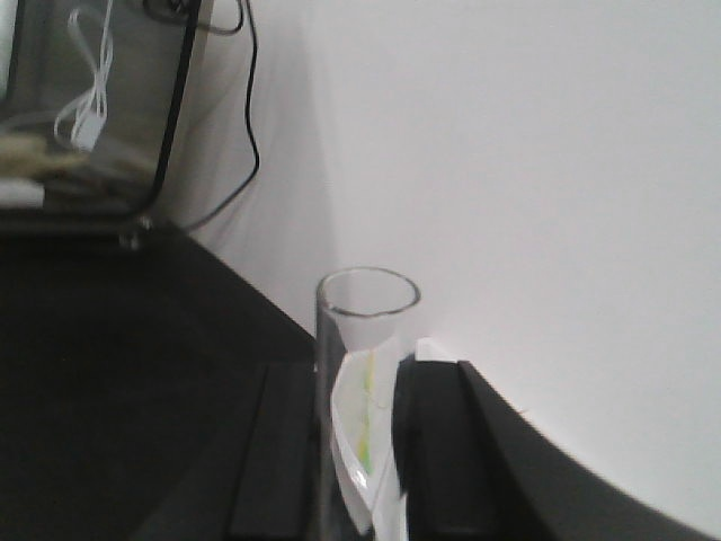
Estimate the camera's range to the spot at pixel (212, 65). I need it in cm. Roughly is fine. About 109 cm.
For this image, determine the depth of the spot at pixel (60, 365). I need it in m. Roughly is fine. Roughly 0.63 m from the viewpoint.
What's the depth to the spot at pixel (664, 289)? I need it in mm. Close to 568 mm.
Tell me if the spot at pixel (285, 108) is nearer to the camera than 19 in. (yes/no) no
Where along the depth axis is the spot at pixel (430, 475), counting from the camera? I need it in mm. It's about 83 mm away.
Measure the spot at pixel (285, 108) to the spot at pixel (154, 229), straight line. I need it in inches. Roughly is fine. roughly 12 in
